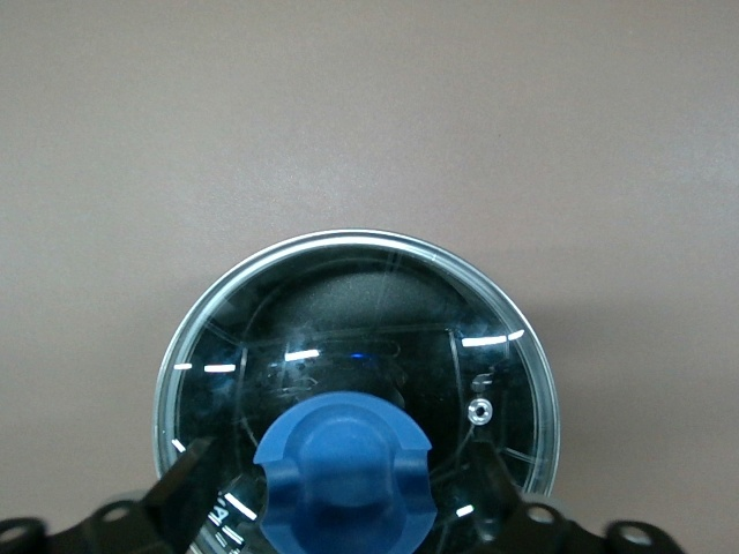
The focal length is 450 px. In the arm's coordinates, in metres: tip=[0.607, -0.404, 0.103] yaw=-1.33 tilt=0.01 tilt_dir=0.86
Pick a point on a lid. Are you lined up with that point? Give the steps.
Lid: pixel (357, 381)
Where the gripper would land: (345, 451)
Error right in the picture: about 0.003 m
Error up in the picture: about 0.014 m
Picture right, in the arm's axes = (cos(yaw), sin(yaw)) = (cos(-1.33), sin(-1.33)) = (0.238, -0.971)
Picture up, in the arm's axes = (-sin(yaw), cos(yaw)) = (0.971, 0.238)
Move = error right * picture right + error up * picture up = 0.003 * (0.238, -0.971) + 0.014 * (0.971, 0.238) = (0.014, 0.000) m
New position = tip + move = (0.607, -0.404) + (0.014, 0.000) = (0.621, -0.404) m
Length of the move = sqrt(0.014^2 + 0.000^2) = 0.014 m
Lined up (within 0.02 m)? 0.014 < 0.02, so yes
